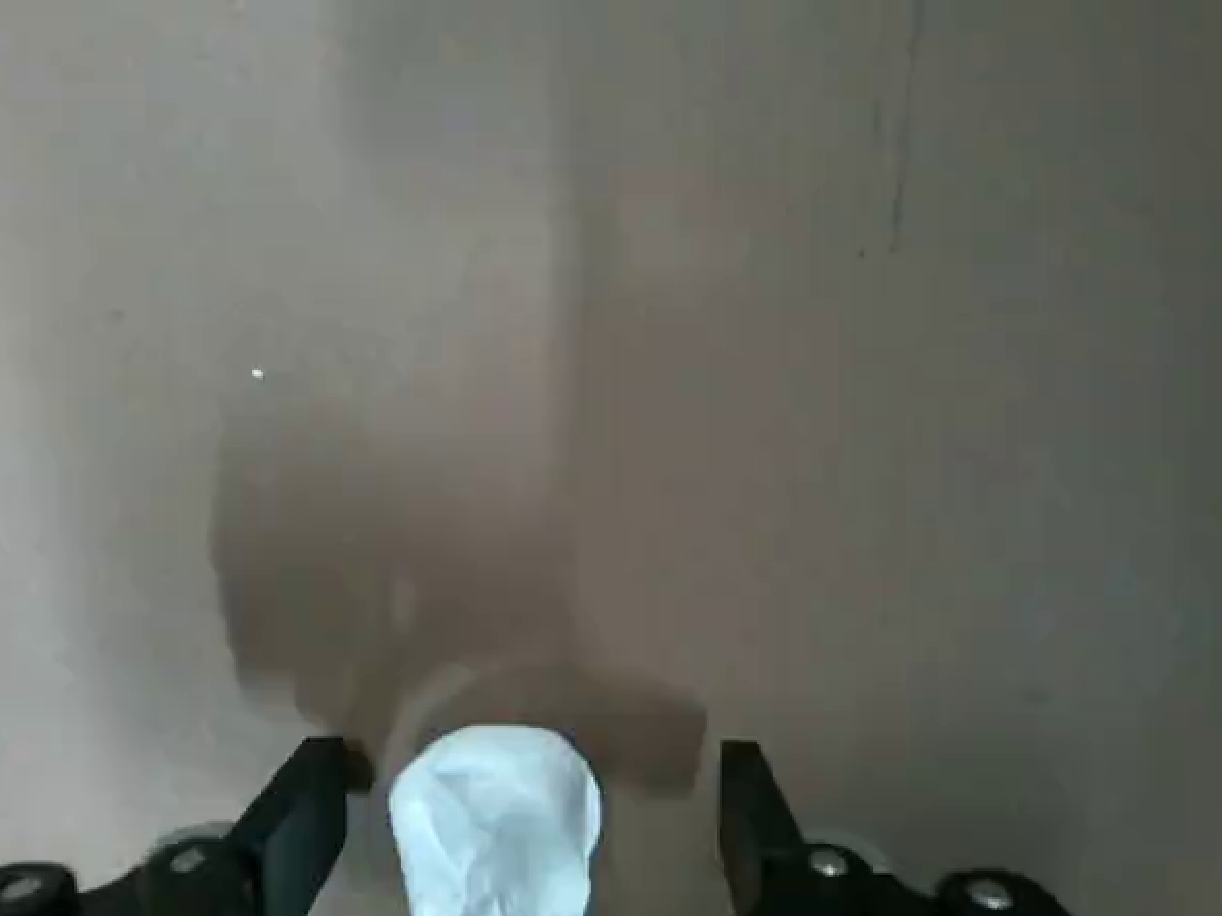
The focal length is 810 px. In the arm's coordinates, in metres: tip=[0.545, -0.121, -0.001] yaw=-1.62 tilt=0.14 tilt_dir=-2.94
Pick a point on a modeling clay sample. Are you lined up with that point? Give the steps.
Modeling clay sample: at (497, 852)
Going straight down, the gripper lands at: (536, 767)
Offset right in the picture ~ -0.007 m
Offset up in the picture ~ -0.008 m
Picture right, in the arm's axes = (cos(yaw), sin(yaw)) = (cos(-1.62), sin(-1.62)) = (-0.049, -0.999)
Picture up, in the arm's axes = (-sin(yaw), cos(yaw)) = (0.999, -0.049)
Move = offset right * picture right + offset up * picture up = -0.007 * (-0.049, -0.999) + (-0.008) * (0.999, -0.049) = (-0.008, 0.007) m
New position = tip + move = (0.545, -0.121) + (-0.008, 0.007) = (0.537, -0.114) m
Length of the move = sqrt((-0.008)**2 + 0.007**2) = 0.011 m
Lined up (within 0.02 m)? 0.011 < 0.02, so yes
